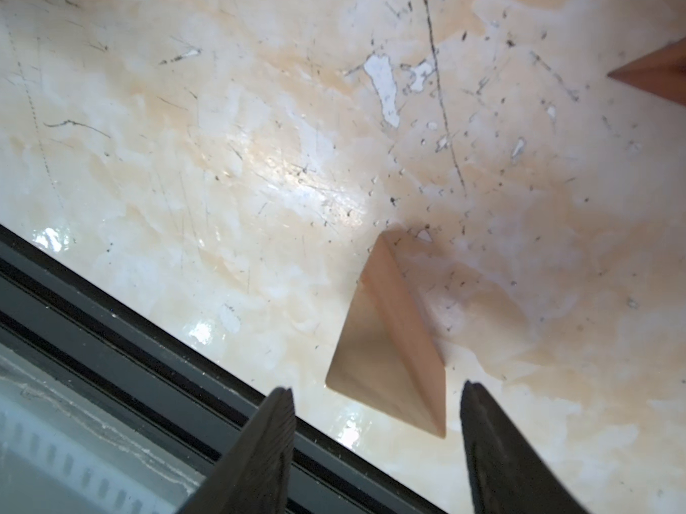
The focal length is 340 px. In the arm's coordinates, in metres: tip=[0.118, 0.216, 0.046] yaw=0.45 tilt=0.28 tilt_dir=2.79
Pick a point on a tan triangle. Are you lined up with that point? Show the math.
Tan triangle: pixel (386, 368)
Where the gripper would land: (383, 384)
Error right in the picture ≈ 0.000 m
Error up in the picture ≈ 0.005 m
Picture right, in the arm's axes = (cos(yaw), sin(yaw)) = (cos(0.45), sin(0.45)) = (0.900, 0.435)
Picture up, in the arm's axes = (-sin(yaw), cos(yaw)) = (-0.435, 0.900)
Move = error right × picture right + error up × picture up = 0.000 × (0.900, 0.435) + 0.005 × (-0.435, 0.900) = (-0.002, 0.005) m
Target = tip + move = (0.118, 0.216) + (-0.002, 0.005) = (0.116, 0.221) m
Distance to move = √((-0.002)² + 0.005²) = 0.005 m
Lined up (within 0.02 m)? 0.005 < 0.02, so yes
